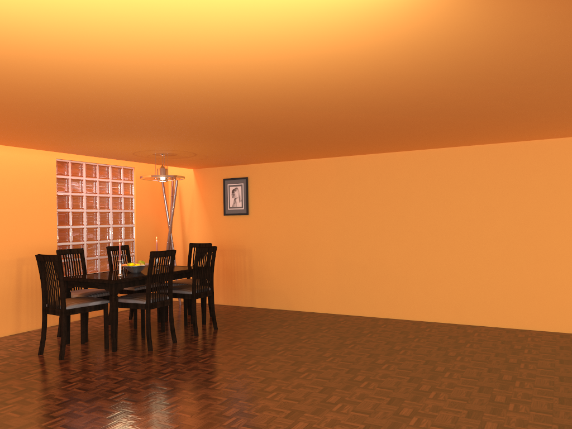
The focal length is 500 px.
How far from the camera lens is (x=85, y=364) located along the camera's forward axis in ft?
11.9

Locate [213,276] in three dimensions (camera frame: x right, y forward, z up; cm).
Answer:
(-70, 476, -60)

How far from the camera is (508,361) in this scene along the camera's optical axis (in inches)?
139

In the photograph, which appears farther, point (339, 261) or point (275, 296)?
point (275, 296)

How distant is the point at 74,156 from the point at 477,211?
13.7 feet

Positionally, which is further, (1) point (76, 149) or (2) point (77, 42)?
(1) point (76, 149)

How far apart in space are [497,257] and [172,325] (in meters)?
3.02

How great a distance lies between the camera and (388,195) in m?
5.13

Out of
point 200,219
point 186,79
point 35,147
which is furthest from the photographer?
point 200,219

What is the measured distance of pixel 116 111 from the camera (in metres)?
3.02

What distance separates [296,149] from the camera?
4.77m

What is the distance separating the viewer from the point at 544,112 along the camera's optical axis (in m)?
3.28

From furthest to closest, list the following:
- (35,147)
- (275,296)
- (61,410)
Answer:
(275,296)
(35,147)
(61,410)

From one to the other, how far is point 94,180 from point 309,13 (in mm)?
4522

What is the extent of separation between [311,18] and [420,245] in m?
3.65

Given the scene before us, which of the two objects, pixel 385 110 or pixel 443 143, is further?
pixel 443 143

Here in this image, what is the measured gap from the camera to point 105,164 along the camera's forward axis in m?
5.71

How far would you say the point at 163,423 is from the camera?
8.34 ft

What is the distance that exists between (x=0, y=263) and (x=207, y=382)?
265 centimetres

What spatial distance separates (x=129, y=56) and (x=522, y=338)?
12.5 ft

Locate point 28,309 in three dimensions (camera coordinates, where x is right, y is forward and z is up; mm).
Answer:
(-2508, 4830, -923)

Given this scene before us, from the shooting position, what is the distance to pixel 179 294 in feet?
15.1

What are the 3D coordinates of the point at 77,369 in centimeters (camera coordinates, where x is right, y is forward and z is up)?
(-148, 352, -110)
